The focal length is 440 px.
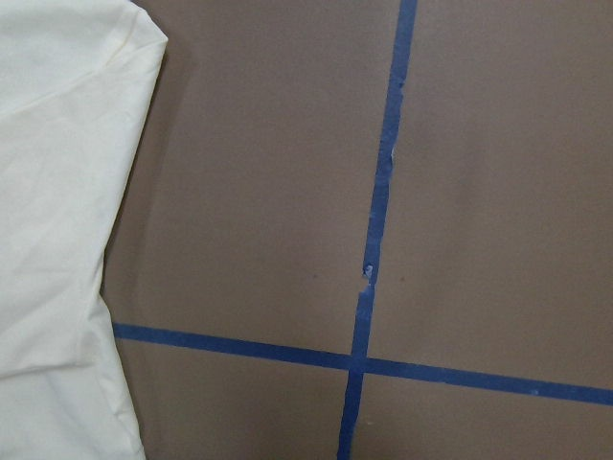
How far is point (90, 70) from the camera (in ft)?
0.915

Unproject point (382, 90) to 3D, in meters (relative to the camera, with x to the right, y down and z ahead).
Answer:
(0.046, -0.085, 0.272)

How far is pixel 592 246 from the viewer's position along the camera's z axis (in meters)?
0.271

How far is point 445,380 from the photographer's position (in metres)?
0.278

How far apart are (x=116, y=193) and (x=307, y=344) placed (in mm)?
155

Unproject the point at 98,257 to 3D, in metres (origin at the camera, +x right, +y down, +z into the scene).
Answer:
(-0.132, 0.018, 0.280)

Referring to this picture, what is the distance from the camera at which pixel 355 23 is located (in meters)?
0.271

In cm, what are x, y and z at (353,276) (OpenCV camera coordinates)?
(2.9, 3.0, 27.8)

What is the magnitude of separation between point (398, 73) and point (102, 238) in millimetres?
212

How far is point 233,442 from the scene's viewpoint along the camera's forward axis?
285mm

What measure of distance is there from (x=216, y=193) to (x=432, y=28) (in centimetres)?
16.6

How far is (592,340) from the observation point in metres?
0.273

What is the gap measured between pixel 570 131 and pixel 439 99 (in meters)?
0.082

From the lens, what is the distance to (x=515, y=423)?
10.93 inches

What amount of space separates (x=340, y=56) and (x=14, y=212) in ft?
0.748

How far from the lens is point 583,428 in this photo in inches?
10.86

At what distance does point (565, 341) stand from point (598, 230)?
0.071 metres

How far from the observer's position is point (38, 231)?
11.09 inches
